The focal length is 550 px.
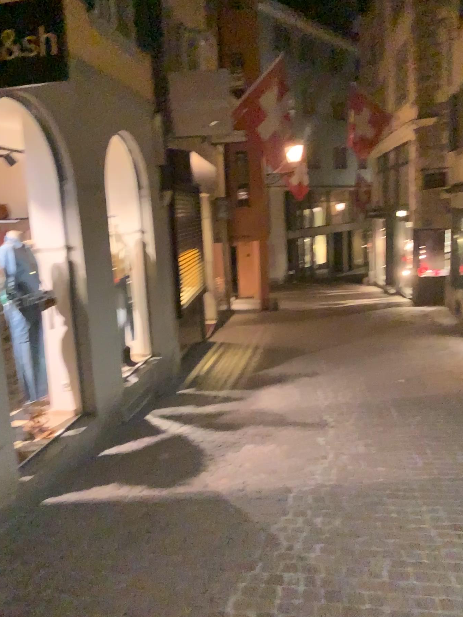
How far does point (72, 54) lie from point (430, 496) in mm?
4477

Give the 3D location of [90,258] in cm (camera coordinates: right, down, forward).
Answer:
(-122, -43, 471)

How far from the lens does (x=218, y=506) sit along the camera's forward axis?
3561 millimetres

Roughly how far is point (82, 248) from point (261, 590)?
307cm

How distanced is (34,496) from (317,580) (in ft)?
6.72

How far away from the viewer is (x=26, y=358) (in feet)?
13.5

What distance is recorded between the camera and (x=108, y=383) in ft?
16.3

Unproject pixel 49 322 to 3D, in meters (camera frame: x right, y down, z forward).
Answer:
(-1.48, 0.11, 4.44)

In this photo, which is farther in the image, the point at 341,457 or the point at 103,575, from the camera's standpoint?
the point at 341,457

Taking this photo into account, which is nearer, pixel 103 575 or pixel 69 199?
pixel 103 575

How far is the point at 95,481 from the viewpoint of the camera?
13.1 feet

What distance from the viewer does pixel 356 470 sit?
13.4ft

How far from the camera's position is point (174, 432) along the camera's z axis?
498cm

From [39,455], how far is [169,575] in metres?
1.62

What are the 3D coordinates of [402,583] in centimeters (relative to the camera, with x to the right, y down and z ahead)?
(84, 135, 270)

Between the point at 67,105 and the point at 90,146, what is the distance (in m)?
0.40

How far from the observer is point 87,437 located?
467cm

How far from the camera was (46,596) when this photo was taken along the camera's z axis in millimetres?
2683

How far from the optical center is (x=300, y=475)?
4.01m

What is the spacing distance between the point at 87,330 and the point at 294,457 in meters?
2.05
